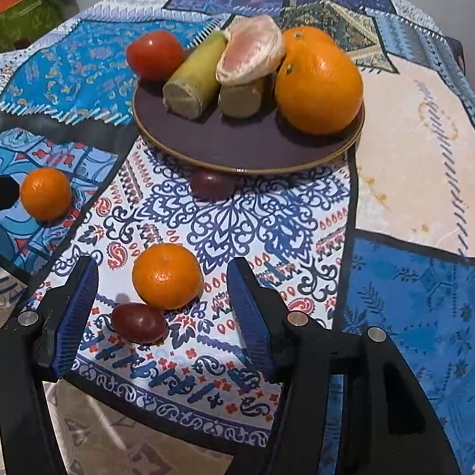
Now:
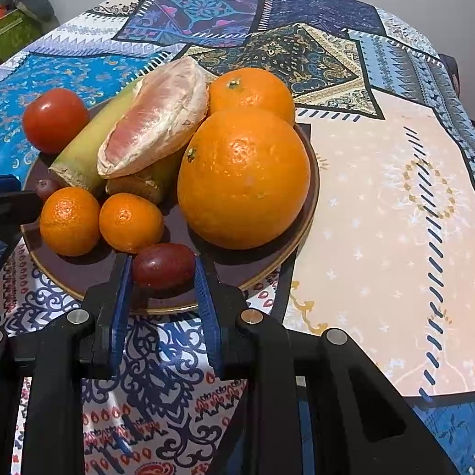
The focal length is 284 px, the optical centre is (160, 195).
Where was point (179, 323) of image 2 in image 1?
[291, 190]
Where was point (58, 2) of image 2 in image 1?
out of view
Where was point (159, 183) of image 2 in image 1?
[260, 93]
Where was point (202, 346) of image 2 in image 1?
[312, 202]
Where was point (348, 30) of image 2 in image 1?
[365, 8]
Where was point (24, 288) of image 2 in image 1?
[148, 183]
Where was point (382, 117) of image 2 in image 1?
[398, 73]
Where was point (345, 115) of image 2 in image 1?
[370, 69]
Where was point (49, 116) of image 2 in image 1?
[155, 50]
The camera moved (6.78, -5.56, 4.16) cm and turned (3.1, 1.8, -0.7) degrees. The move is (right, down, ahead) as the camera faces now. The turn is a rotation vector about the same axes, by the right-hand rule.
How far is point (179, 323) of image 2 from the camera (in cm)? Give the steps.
In image 1: (291, 190)
Lens distortion: too large to triangulate
Depth by eye ≈ 12.6 cm
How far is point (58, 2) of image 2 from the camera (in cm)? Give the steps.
In image 1: out of view, so can't triangulate
Depth by eye ≈ 119.8 cm
